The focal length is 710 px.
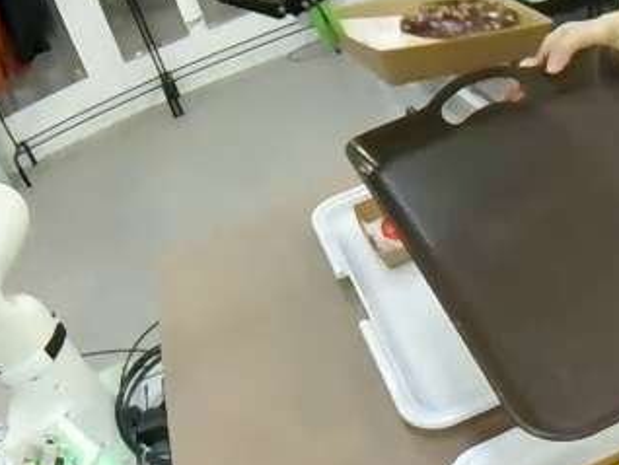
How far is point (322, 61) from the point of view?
3787 mm

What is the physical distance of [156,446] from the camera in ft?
3.081

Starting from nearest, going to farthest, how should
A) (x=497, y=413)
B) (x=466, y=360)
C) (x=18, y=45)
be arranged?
(x=497, y=413), (x=466, y=360), (x=18, y=45)

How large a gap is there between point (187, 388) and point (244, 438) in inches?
4.94

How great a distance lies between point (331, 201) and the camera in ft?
3.265

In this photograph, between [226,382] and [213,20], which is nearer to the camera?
[226,382]

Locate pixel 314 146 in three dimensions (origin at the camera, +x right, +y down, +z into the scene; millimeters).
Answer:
(17, -358, 2967)

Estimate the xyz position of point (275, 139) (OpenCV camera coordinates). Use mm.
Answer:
(-154, -414, 3142)

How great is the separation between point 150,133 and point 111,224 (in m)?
0.859

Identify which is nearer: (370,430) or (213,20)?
(370,430)

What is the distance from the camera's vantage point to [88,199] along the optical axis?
3.309 meters

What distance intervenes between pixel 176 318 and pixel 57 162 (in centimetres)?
324.0

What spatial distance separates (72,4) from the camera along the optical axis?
3.698 m

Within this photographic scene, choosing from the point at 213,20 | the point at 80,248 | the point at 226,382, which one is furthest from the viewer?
the point at 213,20

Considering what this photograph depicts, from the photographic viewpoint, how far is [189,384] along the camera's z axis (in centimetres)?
82.1

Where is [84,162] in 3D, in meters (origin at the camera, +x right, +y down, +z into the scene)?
(-1.211, -0.392, 3.715)

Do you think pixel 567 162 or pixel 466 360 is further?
pixel 466 360

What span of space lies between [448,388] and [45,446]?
1.909 ft

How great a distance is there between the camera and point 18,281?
114.03 inches

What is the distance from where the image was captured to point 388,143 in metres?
0.652

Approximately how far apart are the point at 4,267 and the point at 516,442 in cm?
64.4

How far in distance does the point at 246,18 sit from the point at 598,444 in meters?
3.807

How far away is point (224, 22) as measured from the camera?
4008 millimetres
